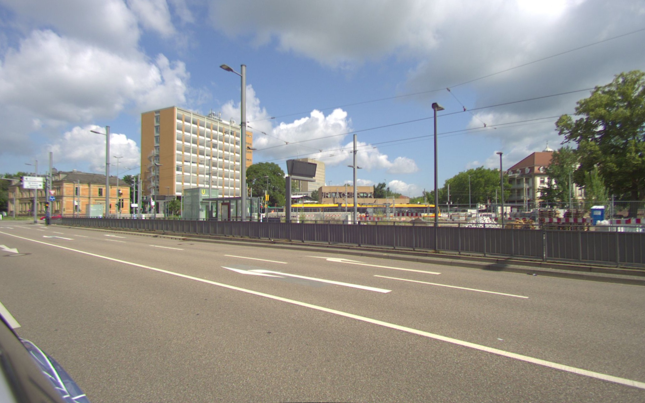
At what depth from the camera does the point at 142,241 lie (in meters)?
17.8

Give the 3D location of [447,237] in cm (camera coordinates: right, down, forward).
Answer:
(397, 109, 1020)

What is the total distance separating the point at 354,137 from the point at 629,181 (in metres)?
45.0

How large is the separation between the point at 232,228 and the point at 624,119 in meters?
55.0

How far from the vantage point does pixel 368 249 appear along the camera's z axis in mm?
11842

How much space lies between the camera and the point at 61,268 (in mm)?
8402

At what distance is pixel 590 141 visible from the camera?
173 ft

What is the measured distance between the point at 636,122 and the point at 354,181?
147ft

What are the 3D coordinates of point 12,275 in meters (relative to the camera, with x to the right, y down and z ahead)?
(-6.99, 1.67, 7.69)

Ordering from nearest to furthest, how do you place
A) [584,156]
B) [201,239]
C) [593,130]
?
[201,239]
[584,156]
[593,130]

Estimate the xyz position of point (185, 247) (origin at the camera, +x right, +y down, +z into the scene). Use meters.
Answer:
(-5.65, 1.96, 14.30)

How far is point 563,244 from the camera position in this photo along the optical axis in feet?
27.4

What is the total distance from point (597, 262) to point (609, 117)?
52372 mm

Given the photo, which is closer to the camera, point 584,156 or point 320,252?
point 320,252

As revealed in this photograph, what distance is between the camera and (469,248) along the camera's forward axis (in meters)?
9.80

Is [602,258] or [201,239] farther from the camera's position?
[201,239]

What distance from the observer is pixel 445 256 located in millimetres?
10079

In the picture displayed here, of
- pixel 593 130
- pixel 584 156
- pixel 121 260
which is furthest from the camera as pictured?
pixel 593 130

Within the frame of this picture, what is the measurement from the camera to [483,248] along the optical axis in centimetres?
952

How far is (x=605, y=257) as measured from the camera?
7826 mm

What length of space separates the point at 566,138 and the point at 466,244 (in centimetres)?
5779

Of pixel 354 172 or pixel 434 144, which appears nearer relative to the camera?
pixel 434 144

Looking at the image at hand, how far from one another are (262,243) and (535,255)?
10301 mm
